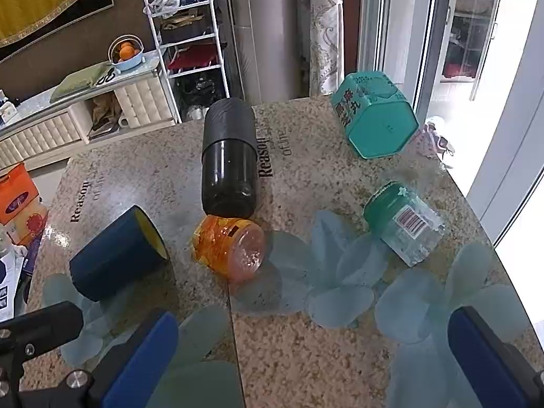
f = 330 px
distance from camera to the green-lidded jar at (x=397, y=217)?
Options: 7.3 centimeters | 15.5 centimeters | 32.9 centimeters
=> 32.9 centimeters
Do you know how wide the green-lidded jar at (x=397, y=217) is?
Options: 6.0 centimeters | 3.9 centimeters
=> 6.0 centimeters
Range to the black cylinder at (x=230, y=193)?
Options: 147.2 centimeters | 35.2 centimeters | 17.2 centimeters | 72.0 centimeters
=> 35.2 centimeters
